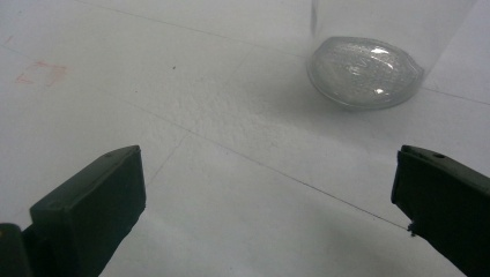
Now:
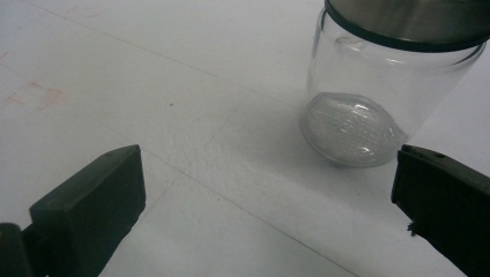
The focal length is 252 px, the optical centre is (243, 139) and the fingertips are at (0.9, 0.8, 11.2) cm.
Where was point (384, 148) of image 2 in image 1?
[400, 86]
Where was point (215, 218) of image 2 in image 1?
[225, 171]
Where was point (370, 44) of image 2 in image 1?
out of view
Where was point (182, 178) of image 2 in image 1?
[189, 136]
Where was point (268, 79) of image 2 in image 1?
[271, 31]
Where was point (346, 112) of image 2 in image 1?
[356, 55]
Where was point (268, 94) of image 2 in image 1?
[272, 46]
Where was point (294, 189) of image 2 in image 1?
[305, 137]
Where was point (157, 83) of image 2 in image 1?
[158, 49]
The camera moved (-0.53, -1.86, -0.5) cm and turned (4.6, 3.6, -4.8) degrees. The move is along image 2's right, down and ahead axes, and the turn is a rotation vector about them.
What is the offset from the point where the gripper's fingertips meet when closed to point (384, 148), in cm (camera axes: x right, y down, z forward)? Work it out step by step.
Same point in image 1: (400, 86)
Lens distortion: small
Without the rotation = (400, 86) rotated by (-4.6, -3.6, 4.8) degrees = (380, 120)
Shift in y = 120 - 148 = -28 px
Pixels from centre = 120 - 139 = -19 px
Depth = (focal length * move down - pixels from centre * move ahead) / shift = (252 * (-1.86) - (-19) * (-0.5)) / (-28) = (-468.72 - 9.5) / (-28) = -478.22 / (-28) = 17.1 cm
Right of the camera = (x - centre x) * depth / focal length = (384 - 243) * 17.1 / 252 = 9.6 cm
Down from the camera = (y - centre y) * depth / focal length = (148 - 139) * 17.1 / 252 = 0.6 cm
Offset = (right, down, depth) - fingertips = (9.6, 0.6, 17.1) - (0.9, 0.8, 11.2) = (8.7, -0.2, 5.9) cm
Would the fingertips close on that exact spot? no
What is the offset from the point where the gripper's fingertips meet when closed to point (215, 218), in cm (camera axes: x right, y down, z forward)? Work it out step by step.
Same point in image 1: (225, 171)
Lens distortion: small
Without the rotation = (225, 171) rotated by (-4.6, -3.6, 4.8) degrees = (205, 190)
Shift in y = 190 - 218 = -28 px
Pixels from centre = 190 - 139 = 51 px
Depth = (focal length * move down - pixels from centre * move ahead) / shift = (252 * (-1.86) - 51 * (-0.5)) / (-28) = (-468.72 - (-25.5)) / (-28) = -443.22 / (-28) = 15.8 cm
Right of the camera = (x - centre x) * depth / focal length = (215 - 243) * 15.8 / 252 = -1.8 cm
Down from the camera = (y - centre y) * depth / focal length = (218 - 139) * 15.8 / 252 = 5.0 cm
Offset = (right, down, depth) - fingertips = (-1.8, 5.0, 15.8) - (0.9, 0.8, 11.2) = (-2.7, 4.2, 4.6) cm
Would the fingertips close on that exact spot? no
